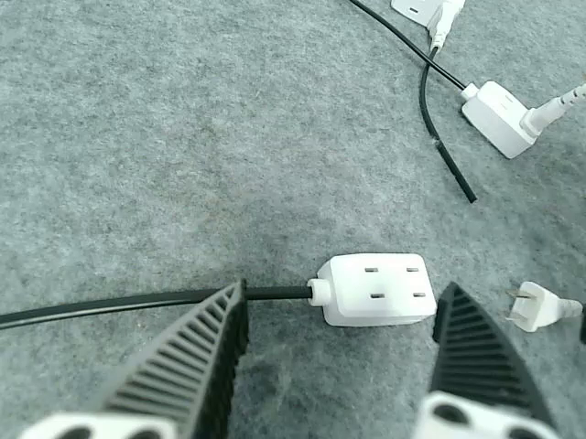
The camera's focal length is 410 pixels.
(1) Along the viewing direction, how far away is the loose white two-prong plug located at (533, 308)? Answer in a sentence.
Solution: The distance from the camera to the loose white two-prong plug located at (533, 308) comes out to 8.5 inches.
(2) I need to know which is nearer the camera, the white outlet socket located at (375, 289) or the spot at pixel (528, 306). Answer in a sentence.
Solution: In the comparison between the white outlet socket located at (375, 289) and the spot at pixel (528, 306), the closer to the camera is the white outlet socket located at (375, 289).
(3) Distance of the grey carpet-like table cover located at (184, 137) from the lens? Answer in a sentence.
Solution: The camera sees the grey carpet-like table cover located at (184, 137) at a depth of 8.2 inches.
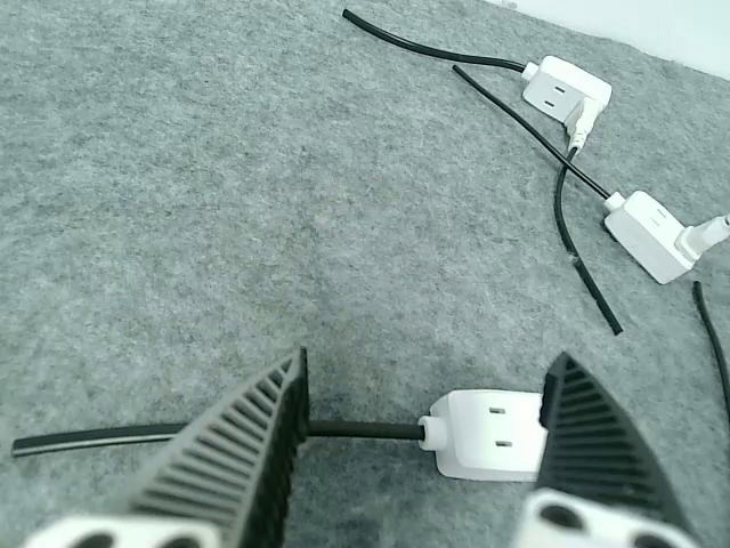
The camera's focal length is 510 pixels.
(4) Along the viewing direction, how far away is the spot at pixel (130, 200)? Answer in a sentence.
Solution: The distance from the camera to the spot at pixel (130, 200) comes out to 8.2 inches.
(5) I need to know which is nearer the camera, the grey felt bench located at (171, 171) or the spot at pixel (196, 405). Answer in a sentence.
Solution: In the comparison between the grey felt bench located at (171, 171) and the spot at pixel (196, 405), the closer to the camera is the spot at pixel (196, 405).
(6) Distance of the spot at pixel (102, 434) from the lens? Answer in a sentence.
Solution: The camera sees the spot at pixel (102, 434) at a depth of 6.2 inches.
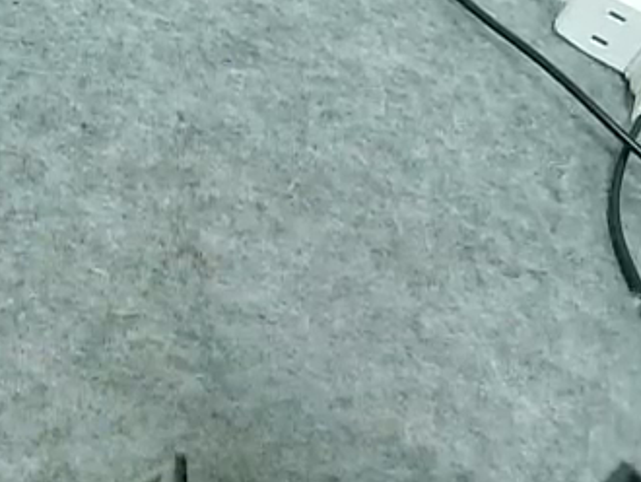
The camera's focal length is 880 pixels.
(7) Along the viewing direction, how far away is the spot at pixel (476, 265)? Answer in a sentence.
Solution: The distance from the camera to the spot at pixel (476, 265) comes out to 10.4 inches.
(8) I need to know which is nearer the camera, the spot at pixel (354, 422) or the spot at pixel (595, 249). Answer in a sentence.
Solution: In the comparison between the spot at pixel (354, 422) and the spot at pixel (595, 249), the closer to the camera is the spot at pixel (354, 422).
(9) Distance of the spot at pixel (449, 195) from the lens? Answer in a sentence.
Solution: The camera sees the spot at pixel (449, 195) at a depth of 11.1 inches.
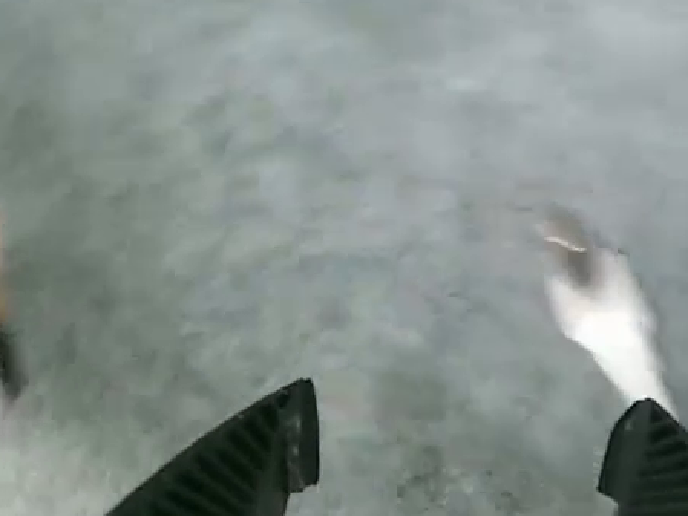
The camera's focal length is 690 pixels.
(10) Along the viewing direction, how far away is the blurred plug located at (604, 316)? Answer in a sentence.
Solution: The distance from the camera to the blurred plug located at (604, 316) comes out to 6.0 inches.
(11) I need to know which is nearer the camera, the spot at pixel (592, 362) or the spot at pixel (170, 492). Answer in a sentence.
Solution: In the comparison between the spot at pixel (592, 362) and the spot at pixel (170, 492), the closer to the camera is the spot at pixel (170, 492).
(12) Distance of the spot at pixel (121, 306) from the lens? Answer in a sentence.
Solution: The camera sees the spot at pixel (121, 306) at a depth of 6.4 inches.
